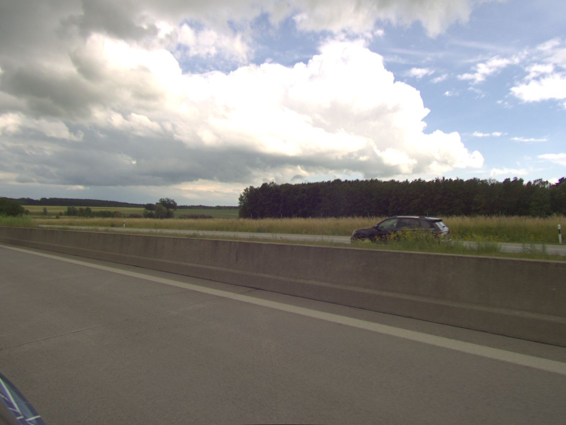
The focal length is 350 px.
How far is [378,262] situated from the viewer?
5504 millimetres

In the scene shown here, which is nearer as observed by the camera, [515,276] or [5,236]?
[515,276]

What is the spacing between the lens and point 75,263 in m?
11.4

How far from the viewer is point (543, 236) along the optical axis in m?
5.52

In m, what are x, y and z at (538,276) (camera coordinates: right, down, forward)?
(3.01, 0.73, 4.13)

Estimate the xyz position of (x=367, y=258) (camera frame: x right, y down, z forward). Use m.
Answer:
(1.34, 0.70, 5.61)

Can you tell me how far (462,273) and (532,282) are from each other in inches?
30.4

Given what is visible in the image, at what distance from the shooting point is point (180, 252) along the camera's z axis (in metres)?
9.03

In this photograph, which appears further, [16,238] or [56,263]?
[16,238]

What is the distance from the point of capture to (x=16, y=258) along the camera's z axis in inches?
514

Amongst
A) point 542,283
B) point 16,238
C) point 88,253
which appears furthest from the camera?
point 16,238

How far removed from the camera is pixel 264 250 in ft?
23.4

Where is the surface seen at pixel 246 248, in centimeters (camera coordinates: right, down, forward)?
(-77, 74, 749)

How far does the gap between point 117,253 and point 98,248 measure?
5.10ft

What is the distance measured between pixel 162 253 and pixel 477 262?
7679 millimetres

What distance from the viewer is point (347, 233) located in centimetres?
3061

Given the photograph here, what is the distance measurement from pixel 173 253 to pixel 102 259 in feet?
13.6

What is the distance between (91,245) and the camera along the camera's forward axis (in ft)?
41.9

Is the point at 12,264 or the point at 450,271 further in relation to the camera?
the point at 12,264

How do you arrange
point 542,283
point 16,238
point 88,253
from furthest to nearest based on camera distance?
point 16,238, point 88,253, point 542,283

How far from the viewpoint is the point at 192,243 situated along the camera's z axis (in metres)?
8.74

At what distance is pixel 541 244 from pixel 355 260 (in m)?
3.04

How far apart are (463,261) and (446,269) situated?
0.26 metres
